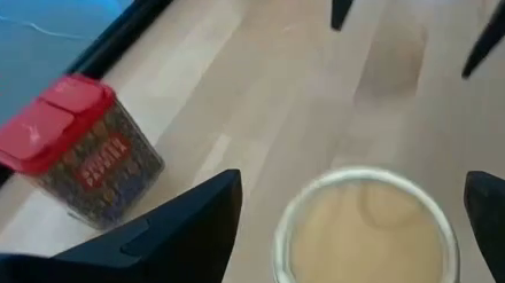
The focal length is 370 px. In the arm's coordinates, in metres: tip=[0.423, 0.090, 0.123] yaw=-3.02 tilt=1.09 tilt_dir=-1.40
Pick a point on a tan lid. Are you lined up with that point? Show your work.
Tan lid: pixel (365, 245)
Going straight down, the gripper lands at: (345, 217)
Gap right in the picture ≈ 0.006 m
Gap up in the picture ≈ -0.009 m
Picture right, in the arm's axes = (cos(yaw), sin(yaw)) = (cos(-3.02), sin(-3.02)) = (-0.993, -0.121)
Picture up, in the arm's axes = (-sin(yaw), cos(yaw)) = (0.121, -0.993)
Move = gap right × picture right + gap up × picture up = 0.006 × (-0.993, -0.121) + (-0.009) × (0.121, -0.993) = (-0.007, 0.008) m
Target = tip + move = (0.423, 0.090) + (-0.007, 0.008) = (0.416, 0.098) m
Length of the move = √((-0.007)² + 0.008²) = 0.011 m
Lined up (within 0.02 m)? 0.011 < 0.02, so yes
